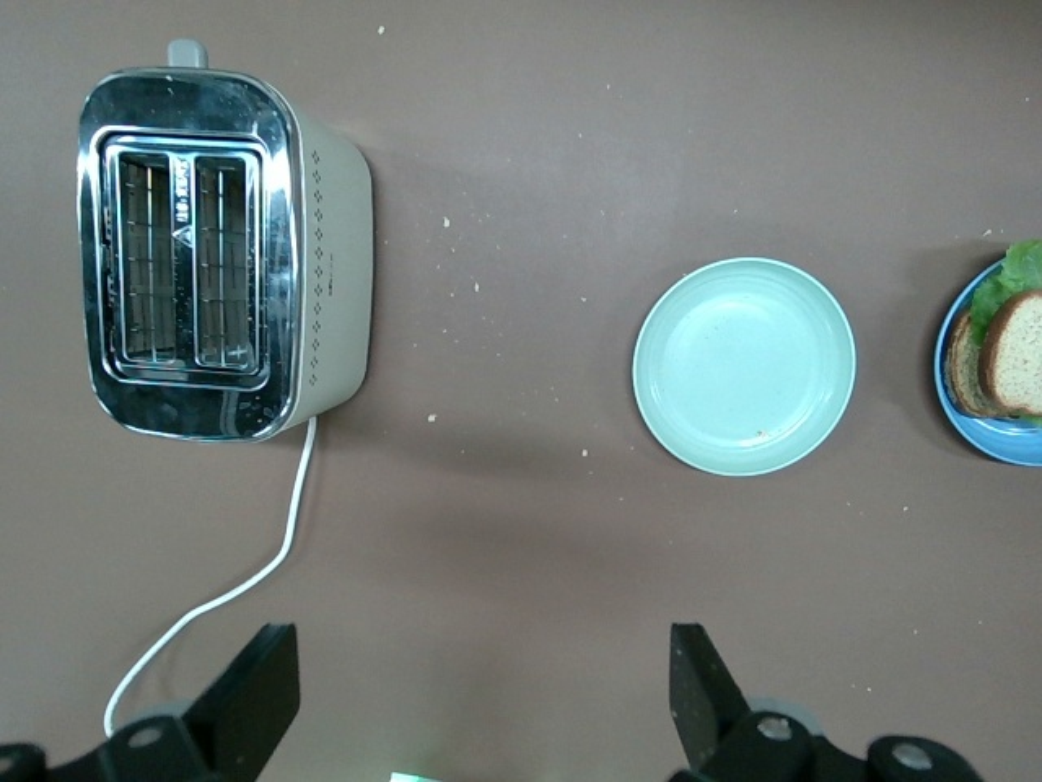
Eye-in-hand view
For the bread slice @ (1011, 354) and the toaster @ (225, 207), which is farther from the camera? The bread slice
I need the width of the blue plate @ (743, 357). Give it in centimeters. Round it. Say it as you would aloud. Twenty centimetres
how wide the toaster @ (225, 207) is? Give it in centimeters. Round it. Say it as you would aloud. Twenty-one centimetres
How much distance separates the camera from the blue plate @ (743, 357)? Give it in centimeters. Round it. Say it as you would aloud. Fifty-eight centimetres
